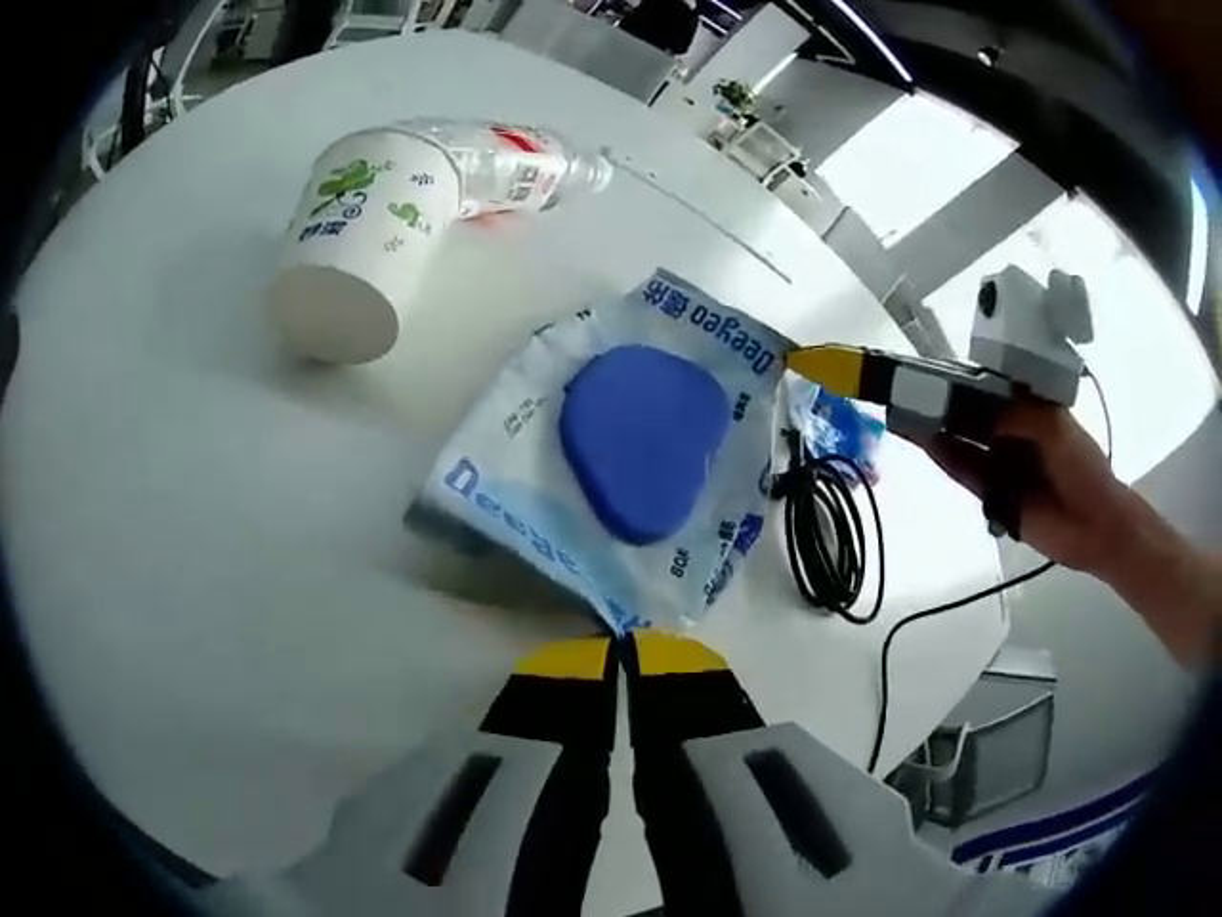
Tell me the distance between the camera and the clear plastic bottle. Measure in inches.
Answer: 6.3
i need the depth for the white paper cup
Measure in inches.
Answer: 3.6
